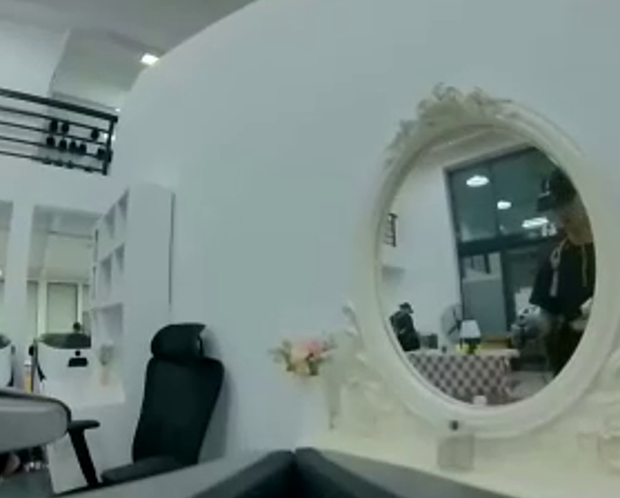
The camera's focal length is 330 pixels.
Which is nearest the camera out of the point at (230, 401) and the point at (36, 441)?
The point at (36, 441).
Which is nearest the camera out of the point at (232, 21) and the point at (207, 332)?
The point at (207, 332).
Which is nearest the camera out of the point at (334, 427) and the point at (112, 305)?
The point at (334, 427).
